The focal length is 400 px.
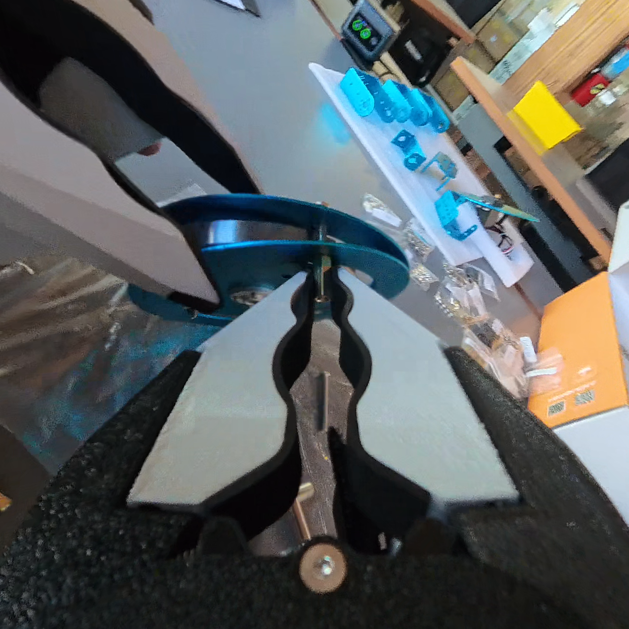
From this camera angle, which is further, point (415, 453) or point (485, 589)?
point (415, 453)

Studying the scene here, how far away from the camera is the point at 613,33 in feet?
6.46

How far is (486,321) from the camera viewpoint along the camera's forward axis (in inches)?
16.22

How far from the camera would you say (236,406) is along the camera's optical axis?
3.17 inches

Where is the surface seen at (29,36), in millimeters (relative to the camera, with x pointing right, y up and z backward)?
(-83, 82, -120)

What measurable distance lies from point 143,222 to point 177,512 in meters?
0.07

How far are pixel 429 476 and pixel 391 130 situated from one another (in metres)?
0.56

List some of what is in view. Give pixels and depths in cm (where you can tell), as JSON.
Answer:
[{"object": "small screw", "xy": [321, 266], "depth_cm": 13.6}, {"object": "clear plastic bag", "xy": [21, 341]}]

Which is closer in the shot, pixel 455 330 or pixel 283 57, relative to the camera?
pixel 455 330

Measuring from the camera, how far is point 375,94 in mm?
546

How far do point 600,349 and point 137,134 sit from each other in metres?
0.40

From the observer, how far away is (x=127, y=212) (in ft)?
0.33

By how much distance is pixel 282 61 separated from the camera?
1.516ft

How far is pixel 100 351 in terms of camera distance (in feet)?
0.61

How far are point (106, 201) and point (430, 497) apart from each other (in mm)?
95

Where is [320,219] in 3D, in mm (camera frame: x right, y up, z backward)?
(2, 32, -135)

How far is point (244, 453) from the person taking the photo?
0.234ft

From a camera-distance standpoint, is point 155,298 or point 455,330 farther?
point 455,330
